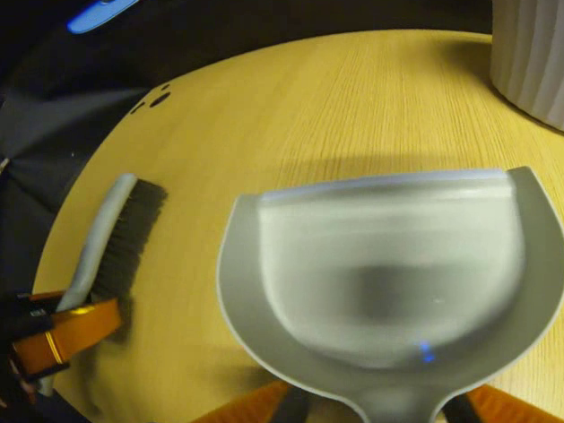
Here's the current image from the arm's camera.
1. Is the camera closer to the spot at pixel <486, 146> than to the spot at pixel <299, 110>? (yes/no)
yes
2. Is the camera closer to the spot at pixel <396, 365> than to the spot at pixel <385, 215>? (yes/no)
yes
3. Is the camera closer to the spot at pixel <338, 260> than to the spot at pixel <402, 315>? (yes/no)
no
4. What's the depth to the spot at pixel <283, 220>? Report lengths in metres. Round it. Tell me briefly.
The z-distance from the camera to the spot at pixel <283, 220> is 0.19m.
